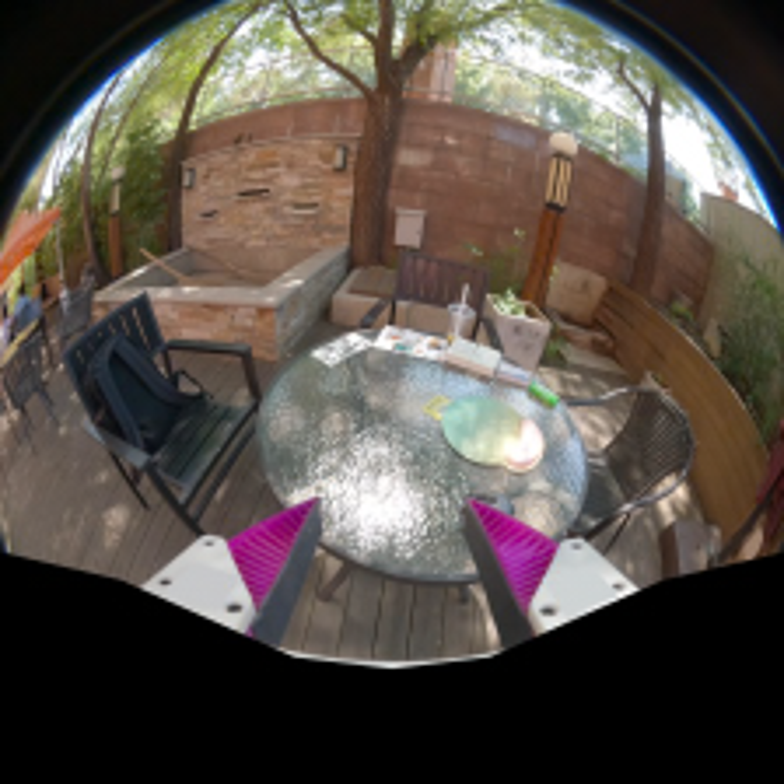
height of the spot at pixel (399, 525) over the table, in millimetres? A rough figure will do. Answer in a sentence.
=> Its height is 0 mm.
